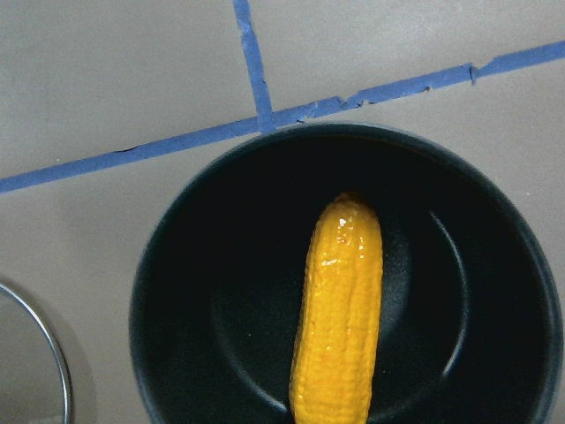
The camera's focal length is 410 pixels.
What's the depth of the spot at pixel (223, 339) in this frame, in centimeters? 25.4 cm
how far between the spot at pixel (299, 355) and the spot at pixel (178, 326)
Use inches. 2.7 in
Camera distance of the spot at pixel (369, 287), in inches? 8.3 in
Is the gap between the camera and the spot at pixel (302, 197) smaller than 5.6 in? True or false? false
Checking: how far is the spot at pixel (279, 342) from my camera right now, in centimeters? 25.5 cm
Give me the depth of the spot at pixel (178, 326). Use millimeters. 224 mm
